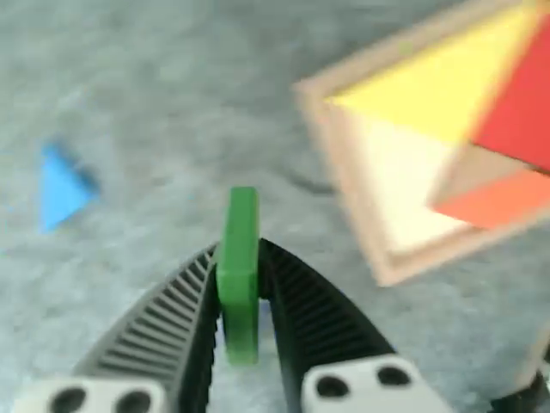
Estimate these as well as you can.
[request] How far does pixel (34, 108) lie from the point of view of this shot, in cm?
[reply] 18.6 centimetres.
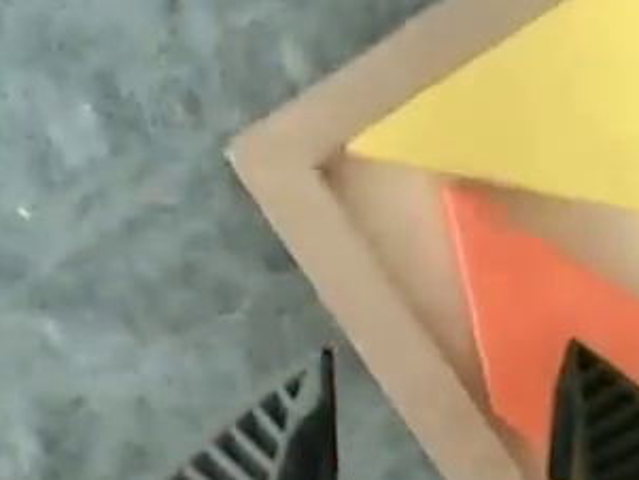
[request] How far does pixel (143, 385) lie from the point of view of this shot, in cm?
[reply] 14.3 centimetres.
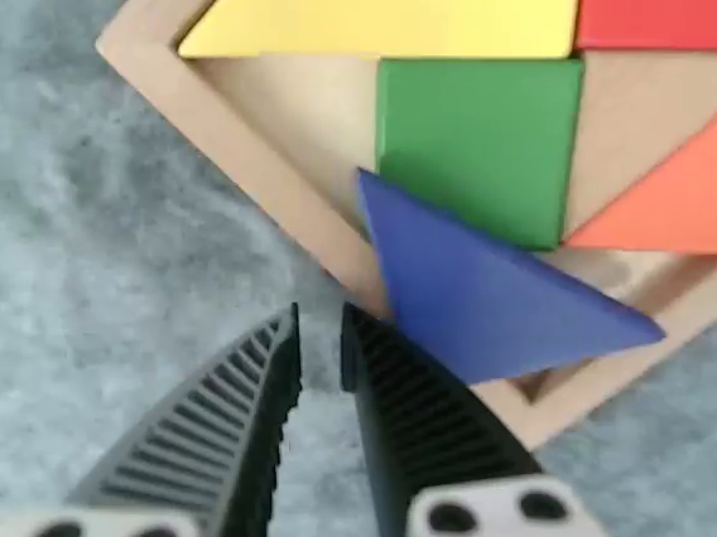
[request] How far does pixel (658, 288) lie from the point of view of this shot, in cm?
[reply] 11.5 centimetres.
